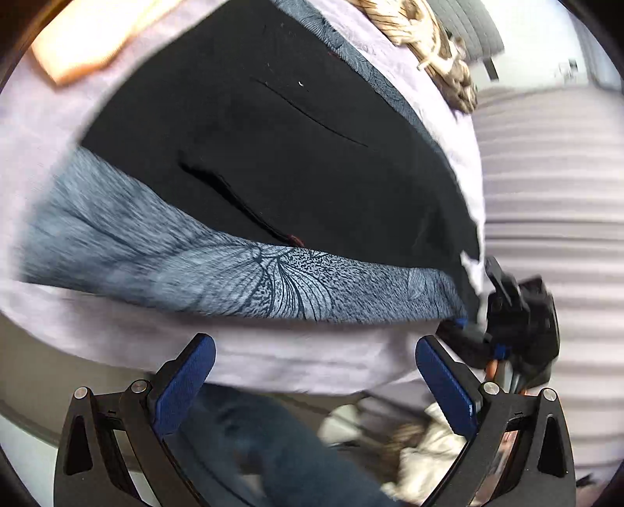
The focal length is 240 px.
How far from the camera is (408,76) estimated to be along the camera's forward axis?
0.35 m

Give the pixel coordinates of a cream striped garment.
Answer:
[424, 42]

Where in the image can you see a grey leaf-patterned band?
(272, 281)

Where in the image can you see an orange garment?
[85, 46]

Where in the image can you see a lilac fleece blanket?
(116, 339)

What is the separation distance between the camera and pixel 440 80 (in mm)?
452
